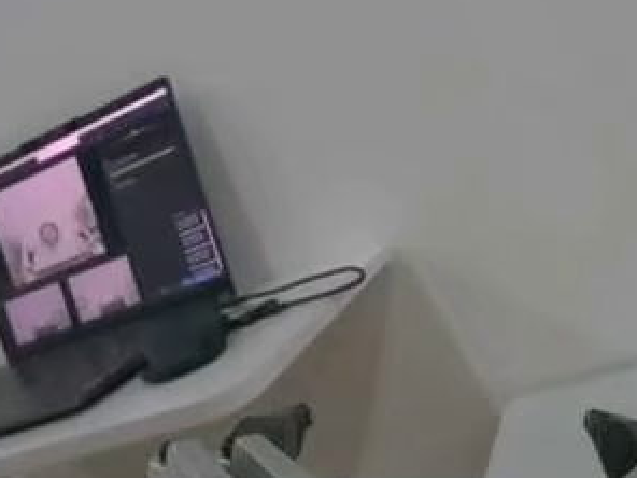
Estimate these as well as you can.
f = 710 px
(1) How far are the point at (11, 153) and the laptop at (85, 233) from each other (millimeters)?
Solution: About 139 mm, straight-line.
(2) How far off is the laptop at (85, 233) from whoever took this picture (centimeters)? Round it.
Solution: The depth is 89 cm.
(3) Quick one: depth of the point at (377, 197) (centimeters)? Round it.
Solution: The point at (377, 197) sits about 76 cm away.
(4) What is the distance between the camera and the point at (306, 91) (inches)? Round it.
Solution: I'd estimate 30 in.
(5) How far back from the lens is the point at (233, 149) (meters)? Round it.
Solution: Close to 0.81 m.
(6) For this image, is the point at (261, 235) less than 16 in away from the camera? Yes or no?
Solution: No.
